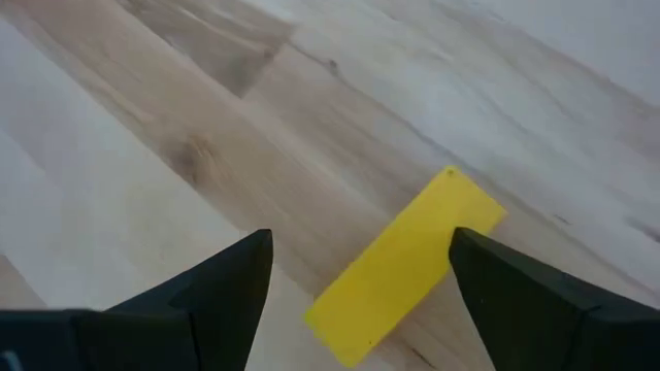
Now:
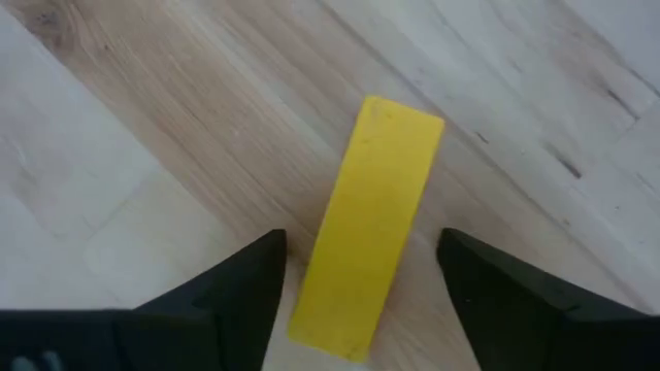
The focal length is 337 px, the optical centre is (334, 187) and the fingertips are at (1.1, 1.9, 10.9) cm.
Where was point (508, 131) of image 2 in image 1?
[589, 211]
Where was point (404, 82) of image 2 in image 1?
[479, 175]
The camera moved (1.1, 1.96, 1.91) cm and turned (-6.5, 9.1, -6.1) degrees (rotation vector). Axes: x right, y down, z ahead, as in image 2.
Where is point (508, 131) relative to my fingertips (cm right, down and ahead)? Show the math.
Match in image 1: (589, 211)
Lens distortion: small
Without the rotation = (589, 211) rotated by (6.5, -9.1, 6.1) degrees = (511, 194)
Parallax in y = 194 - 131 = 63 px
Pixels from centre = 194 - 187 = 7 px
Depth = (focal length × move down - pixels from centre × move ahead) / parallax = (337 × 1.96 - 7 × 1.91) / 63 = (660.52 - 13.37) / 63 = 647.15 / 63 = 10.3 cm
Right of the camera = (x - centre x) × depth / focal length = (508 - 334) × 10.3 / 337 = 5.3 cm
Down from the camera = (y - centre y) × depth / focal length = (131 - 187) × 10.3 / 337 = -1.7 cm
Offset = (right, down, depth) - fingertips = (5.3, -1.7, 10.3) - (1.1, 1.9, 10.9) = (4.2, -3.6, -0.6) cm
If I closed now, would that point be between the fingertips? no
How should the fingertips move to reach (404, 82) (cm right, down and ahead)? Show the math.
Match in image 1: (479, 175)
Lens distortion: small
Without the rotation = (479, 175) rotated by (6.5, -9.1, 6.1) degrees = (422, 150)
Parallax in y = 150 - 82 = 68 px
Pixels from centre = 150 - 187 = -37 px
Depth = (focal length × move down - pixels from centre × move ahead) / parallax = (337 × 1.96 - (-37) × 1.91) / 68 = (660.52 - (-70.67)) / 68 = 731.19 / 68 = 10.8 cm
Right of the camera = (x - centre x) × depth / focal length = (404 - 334) × 10.8 / 337 = 2.2 cm
Down from the camera = (y - centre y) × depth / focal length = (82 - 187) × 10.8 / 337 = -3.4 cm
Offset = (right, down, depth) - fingertips = (2.2, -3.4, 10.8) - (1.1, 1.9, 10.9) = (1.1, -5.3, -0.1) cm
If I closed now, would that point be between the fingertips? no
